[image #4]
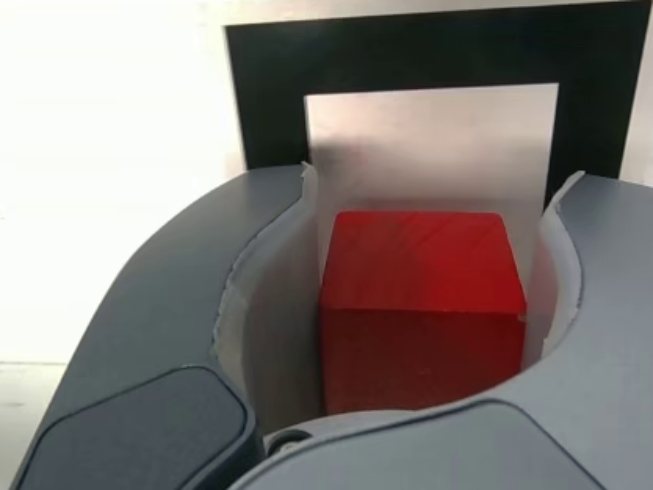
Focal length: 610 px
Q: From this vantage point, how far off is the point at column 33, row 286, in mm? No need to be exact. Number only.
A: 193
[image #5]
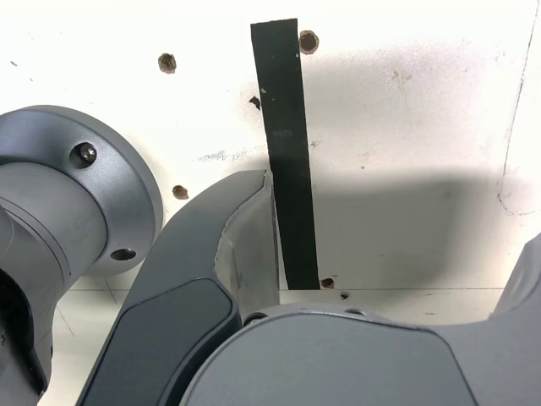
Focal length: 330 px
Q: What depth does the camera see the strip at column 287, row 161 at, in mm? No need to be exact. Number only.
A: 167
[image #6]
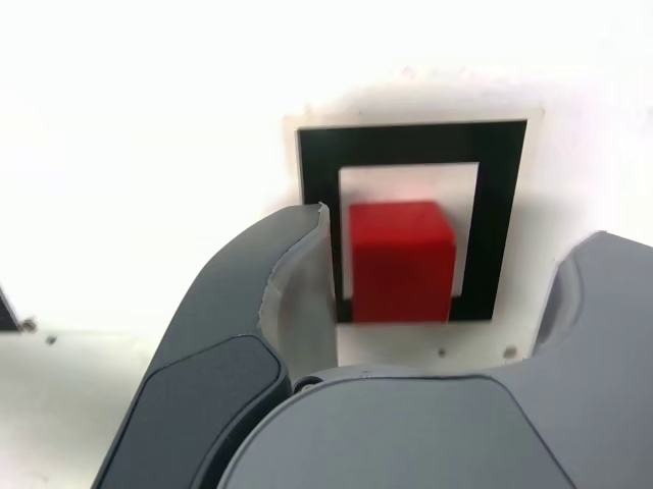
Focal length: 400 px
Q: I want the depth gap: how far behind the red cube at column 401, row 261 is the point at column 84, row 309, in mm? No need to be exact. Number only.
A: 63
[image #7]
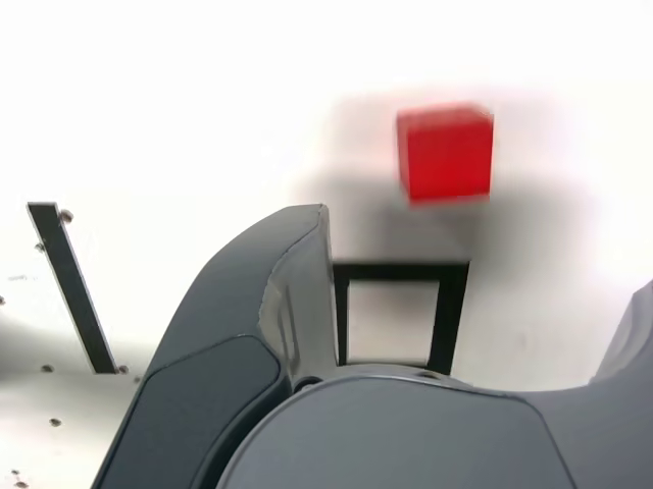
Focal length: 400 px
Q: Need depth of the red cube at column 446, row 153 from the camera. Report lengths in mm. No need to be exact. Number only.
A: 192
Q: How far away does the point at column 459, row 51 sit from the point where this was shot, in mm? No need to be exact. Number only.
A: 205
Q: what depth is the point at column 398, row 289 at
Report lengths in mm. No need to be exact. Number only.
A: 273
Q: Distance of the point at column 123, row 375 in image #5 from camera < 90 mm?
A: yes
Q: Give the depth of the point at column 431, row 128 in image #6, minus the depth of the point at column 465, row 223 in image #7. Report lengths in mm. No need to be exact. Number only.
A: -79
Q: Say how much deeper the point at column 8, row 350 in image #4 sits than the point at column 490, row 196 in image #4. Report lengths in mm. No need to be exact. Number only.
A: 46
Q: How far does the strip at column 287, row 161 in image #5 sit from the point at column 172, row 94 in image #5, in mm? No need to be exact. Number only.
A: 65
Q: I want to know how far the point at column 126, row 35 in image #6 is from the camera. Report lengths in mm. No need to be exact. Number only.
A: 157
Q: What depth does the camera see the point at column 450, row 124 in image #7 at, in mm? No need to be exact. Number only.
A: 188
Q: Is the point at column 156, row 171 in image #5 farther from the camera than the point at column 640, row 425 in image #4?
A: yes
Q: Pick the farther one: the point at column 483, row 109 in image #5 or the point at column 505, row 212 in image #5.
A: point at column 505, row 212 in image #5
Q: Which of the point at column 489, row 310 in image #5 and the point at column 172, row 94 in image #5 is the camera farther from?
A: point at column 489, row 310 in image #5
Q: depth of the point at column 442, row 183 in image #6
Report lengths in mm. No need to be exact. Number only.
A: 180
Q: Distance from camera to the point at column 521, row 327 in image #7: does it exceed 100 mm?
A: yes
